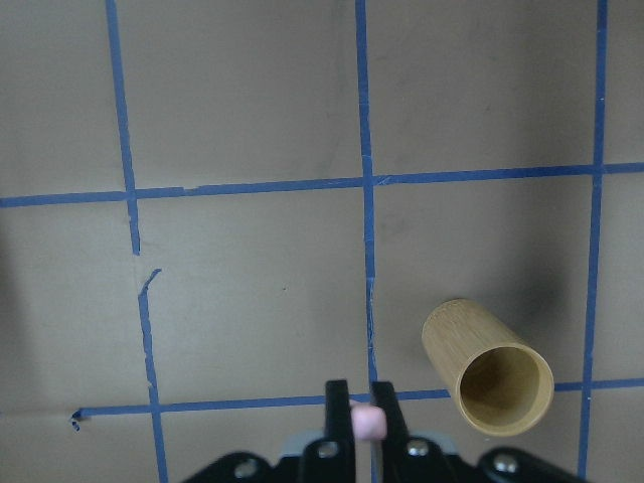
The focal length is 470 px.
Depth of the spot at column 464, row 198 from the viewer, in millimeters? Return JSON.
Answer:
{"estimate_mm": 484}
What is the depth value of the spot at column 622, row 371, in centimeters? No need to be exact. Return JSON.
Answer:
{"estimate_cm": 52}
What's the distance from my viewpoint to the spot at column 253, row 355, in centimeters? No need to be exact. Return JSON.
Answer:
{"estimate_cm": 51}
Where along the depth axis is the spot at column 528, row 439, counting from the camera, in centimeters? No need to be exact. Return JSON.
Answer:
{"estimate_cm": 53}
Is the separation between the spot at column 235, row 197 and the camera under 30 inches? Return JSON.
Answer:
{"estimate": true}
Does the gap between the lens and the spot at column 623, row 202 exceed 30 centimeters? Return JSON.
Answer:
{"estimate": true}
